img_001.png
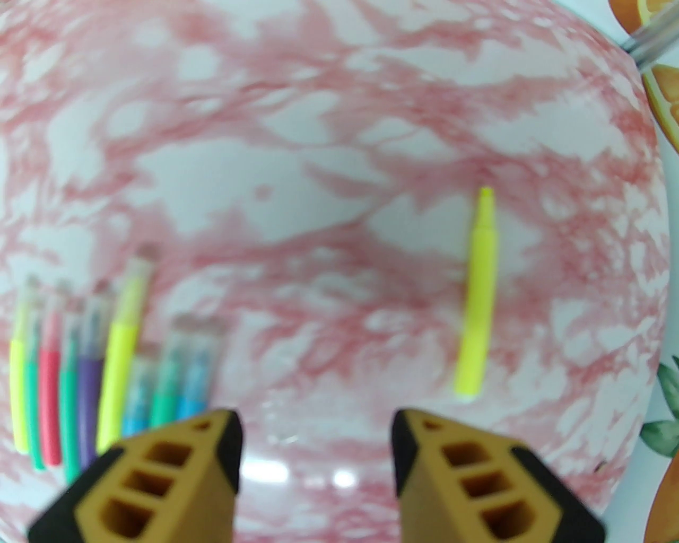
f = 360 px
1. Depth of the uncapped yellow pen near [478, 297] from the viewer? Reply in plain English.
The camera is 17.7 centimetres from the uncapped yellow pen near [478, 297].
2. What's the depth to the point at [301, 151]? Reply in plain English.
Somewhere near 18.8 centimetres.
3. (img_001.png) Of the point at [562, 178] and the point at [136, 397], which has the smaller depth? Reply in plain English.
Looks like the point at [136, 397].
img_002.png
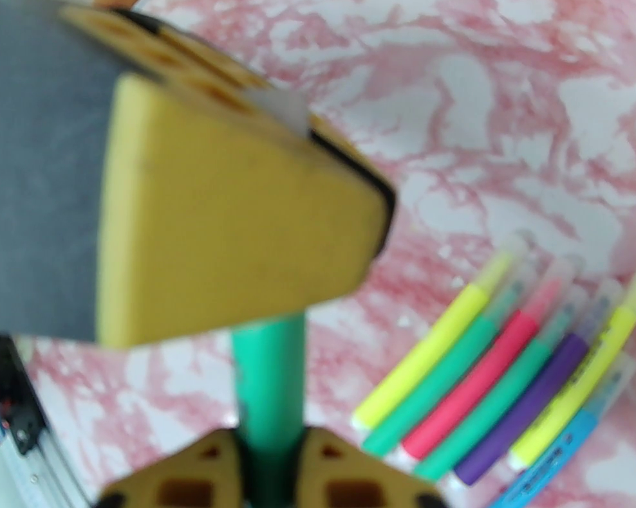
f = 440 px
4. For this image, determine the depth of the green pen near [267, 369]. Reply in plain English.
The depth is 7.7 centimetres.
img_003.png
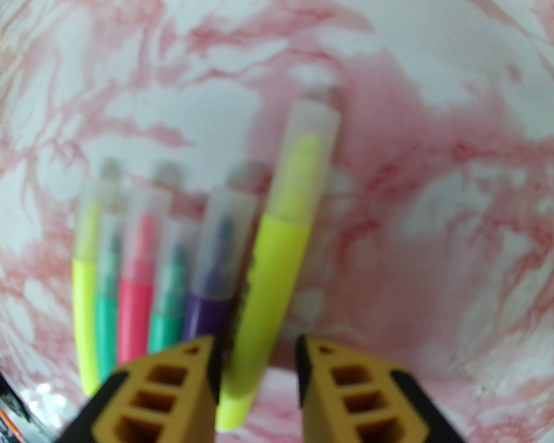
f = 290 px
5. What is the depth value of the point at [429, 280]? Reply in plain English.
About 8.2 centimetres from the camera.
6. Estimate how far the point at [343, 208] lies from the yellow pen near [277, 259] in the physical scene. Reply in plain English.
Roughly 2.6 centimetres.
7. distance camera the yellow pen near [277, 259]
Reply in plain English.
Looks like 8.3 centimetres.
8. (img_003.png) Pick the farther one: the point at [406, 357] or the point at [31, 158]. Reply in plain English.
The point at [31, 158], by depth.
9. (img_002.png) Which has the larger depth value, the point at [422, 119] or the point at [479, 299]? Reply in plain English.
The point at [422, 119] is deeper.
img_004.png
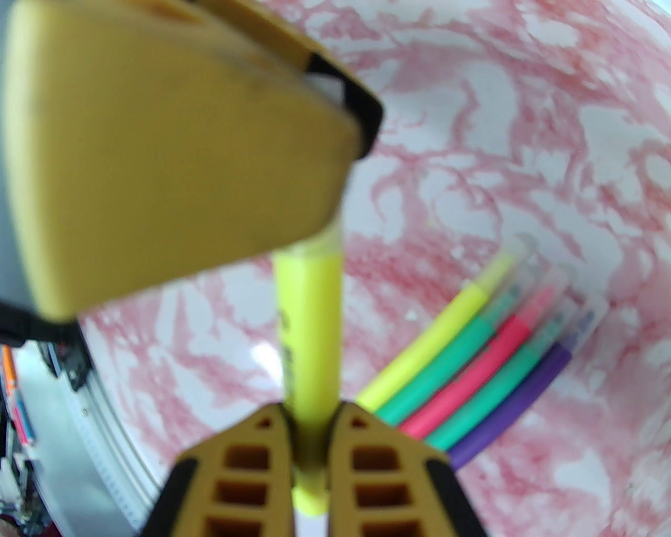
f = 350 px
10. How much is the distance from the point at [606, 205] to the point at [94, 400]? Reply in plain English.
I get 51.3 centimetres.
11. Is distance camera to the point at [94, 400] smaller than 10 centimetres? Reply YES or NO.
NO.
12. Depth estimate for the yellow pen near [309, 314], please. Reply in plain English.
I'd estimate 7.1 centimetres.
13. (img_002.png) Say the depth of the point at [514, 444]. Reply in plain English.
It's roughly 17.9 centimetres from the lens.
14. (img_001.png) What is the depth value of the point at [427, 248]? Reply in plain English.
It's about 18.7 centimetres away.
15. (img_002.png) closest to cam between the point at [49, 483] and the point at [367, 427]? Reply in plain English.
Looks like the point at [367, 427].
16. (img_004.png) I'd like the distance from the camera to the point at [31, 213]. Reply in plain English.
The point at [31, 213] sits about 2.5 centimetres away.
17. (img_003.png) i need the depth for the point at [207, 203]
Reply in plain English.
Close to 10.1 centimetres.
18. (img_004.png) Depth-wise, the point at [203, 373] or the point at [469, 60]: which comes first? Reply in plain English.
The point at [469, 60].
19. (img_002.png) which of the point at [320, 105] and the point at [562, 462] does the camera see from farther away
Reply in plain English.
My answer is the point at [320, 105].
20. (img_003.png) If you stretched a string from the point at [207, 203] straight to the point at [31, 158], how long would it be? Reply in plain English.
13.5 centimetres
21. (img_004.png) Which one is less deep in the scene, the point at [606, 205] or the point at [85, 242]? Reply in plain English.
Pretty sure it's the point at [85, 242].
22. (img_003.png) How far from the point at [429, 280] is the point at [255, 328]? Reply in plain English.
~6.0 centimetres
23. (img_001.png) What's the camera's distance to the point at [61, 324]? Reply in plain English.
Roughly 16.6 centimetres.
